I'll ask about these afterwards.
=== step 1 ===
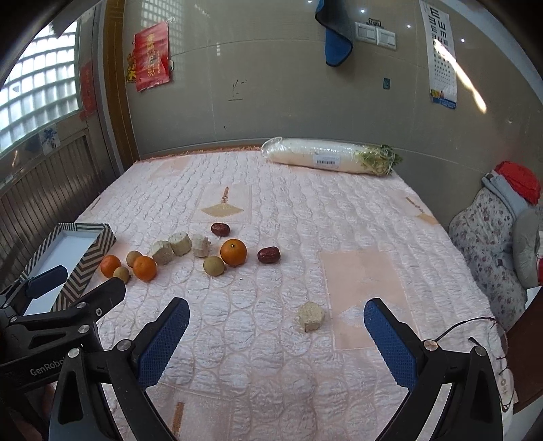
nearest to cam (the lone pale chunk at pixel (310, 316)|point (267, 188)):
lone pale chunk at pixel (310, 316)
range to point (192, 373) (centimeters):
15.8
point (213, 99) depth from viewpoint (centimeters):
61.5
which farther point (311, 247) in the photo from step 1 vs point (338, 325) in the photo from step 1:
point (311, 247) in the photo from step 1
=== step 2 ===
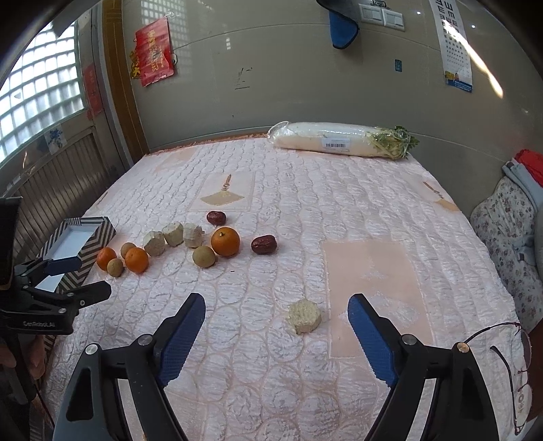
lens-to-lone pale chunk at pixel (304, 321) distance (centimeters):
15.8
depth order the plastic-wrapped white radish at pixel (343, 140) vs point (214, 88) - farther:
point (214, 88)
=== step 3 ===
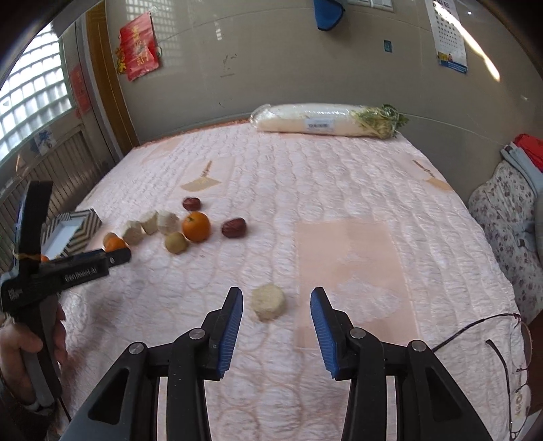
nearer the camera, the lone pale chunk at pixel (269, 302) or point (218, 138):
lone pale chunk at pixel (269, 302)
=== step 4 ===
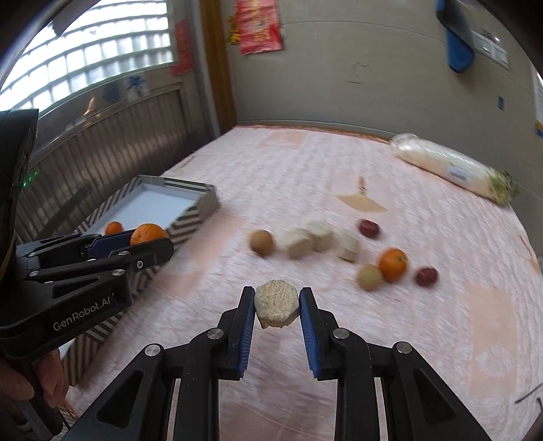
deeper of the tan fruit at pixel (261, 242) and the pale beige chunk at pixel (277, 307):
tan fruit
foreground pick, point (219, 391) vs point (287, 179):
point (219, 391)
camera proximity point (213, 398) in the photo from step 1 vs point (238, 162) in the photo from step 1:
point (213, 398) in the photo from step 1
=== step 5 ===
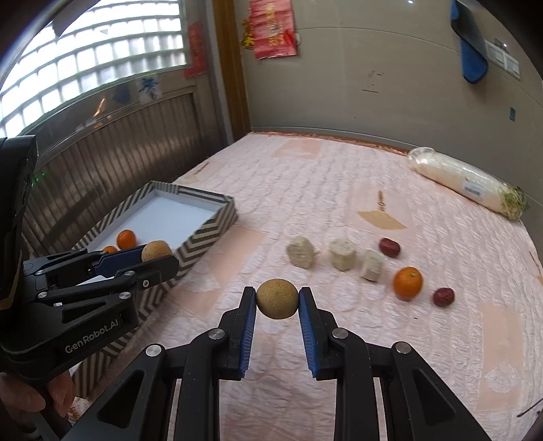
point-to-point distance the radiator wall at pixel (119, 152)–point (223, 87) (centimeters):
44.0
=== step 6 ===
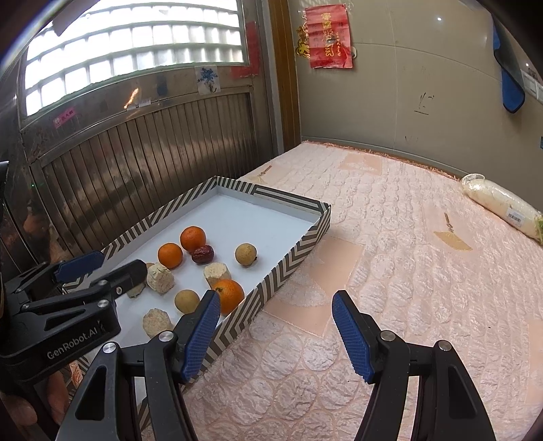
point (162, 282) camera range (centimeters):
20.1
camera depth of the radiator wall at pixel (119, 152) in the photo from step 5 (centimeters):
38.7
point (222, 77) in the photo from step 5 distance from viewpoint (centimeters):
56.3
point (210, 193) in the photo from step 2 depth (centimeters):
35.0
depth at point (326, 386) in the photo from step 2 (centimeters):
12.7
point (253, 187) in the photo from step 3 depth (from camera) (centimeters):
29.0
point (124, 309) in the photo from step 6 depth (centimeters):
19.1
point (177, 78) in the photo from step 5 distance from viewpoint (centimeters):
43.5
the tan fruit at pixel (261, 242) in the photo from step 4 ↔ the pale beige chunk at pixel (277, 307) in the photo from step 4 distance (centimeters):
11.1
